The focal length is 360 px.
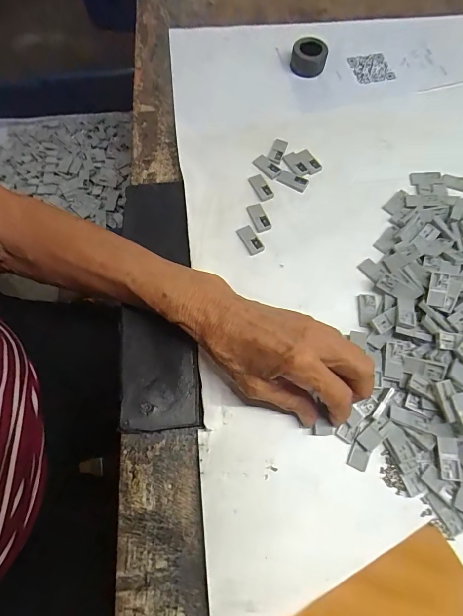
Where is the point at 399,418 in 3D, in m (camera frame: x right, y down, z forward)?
(0.122, 0.080, 0.263)

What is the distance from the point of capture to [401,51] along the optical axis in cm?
53.1

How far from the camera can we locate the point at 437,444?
0.839 ft

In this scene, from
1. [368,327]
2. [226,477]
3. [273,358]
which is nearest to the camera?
[273,358]

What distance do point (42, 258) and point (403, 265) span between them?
0.287m

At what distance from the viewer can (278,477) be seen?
0.251 meters

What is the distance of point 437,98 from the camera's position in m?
0.419

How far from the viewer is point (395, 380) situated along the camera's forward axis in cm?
27.3

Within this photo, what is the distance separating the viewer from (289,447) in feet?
0.848

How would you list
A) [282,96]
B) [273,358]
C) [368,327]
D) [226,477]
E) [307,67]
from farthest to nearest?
[282,96] > [307,67] > [368,327] > [226,477] > [273,358]

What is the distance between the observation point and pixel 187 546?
0.240 meters

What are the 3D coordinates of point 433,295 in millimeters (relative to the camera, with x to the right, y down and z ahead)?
(159, -10, 285)

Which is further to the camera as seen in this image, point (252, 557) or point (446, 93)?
point (446, 93)

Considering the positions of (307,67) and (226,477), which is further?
(307,67)

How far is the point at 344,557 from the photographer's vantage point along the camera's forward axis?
0.235 metres

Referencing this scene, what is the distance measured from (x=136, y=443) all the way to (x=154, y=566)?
0.256 feet

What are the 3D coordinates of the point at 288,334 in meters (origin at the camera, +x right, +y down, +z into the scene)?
(0.035, 0.016, 0.222)

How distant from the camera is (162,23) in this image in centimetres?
46.4

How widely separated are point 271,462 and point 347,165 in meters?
0.306

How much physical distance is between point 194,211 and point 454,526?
1.016 feet

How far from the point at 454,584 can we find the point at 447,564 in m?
0.010

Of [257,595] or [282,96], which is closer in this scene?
[257,595]

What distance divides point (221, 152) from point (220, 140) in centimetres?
1.7
